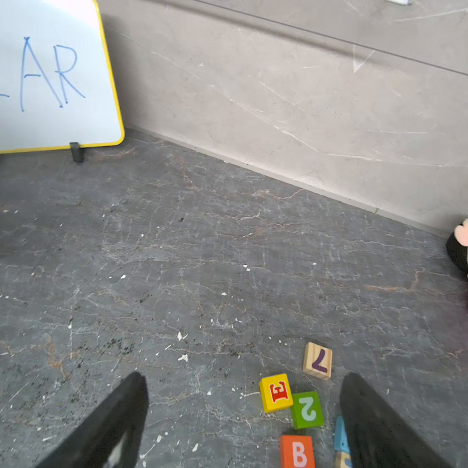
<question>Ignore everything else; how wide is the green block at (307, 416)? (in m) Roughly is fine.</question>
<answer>Somewhere near 0.03 meters.</answer>
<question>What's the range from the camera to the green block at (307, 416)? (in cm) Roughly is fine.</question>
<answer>About 27 centimeters from the camera.</answer>
